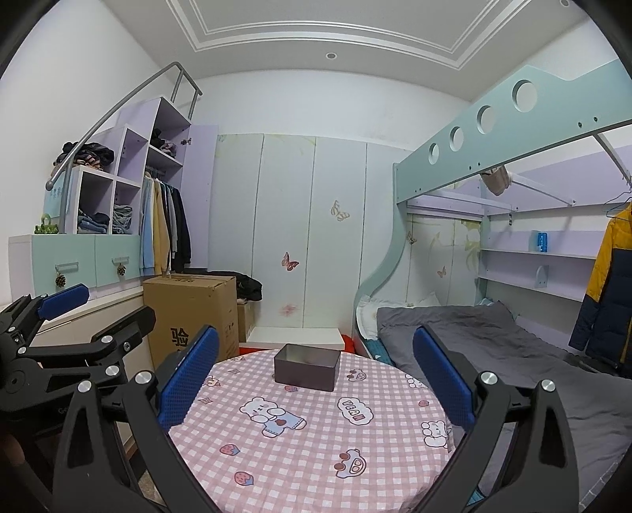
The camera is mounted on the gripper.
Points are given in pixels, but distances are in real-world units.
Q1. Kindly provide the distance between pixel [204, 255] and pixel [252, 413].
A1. Approx. 57.5 inches.

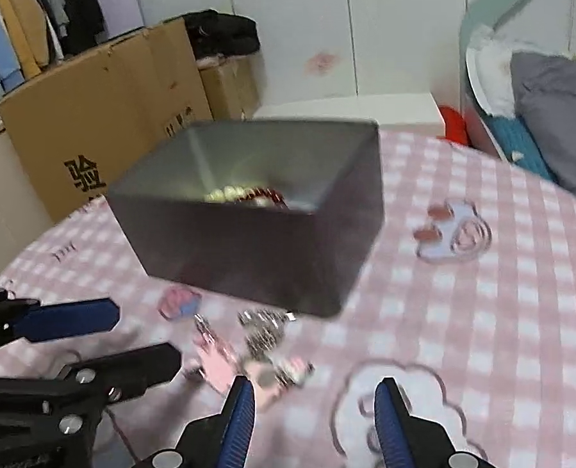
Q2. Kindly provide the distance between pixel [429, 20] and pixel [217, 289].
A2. Approx. 51.1 inches.

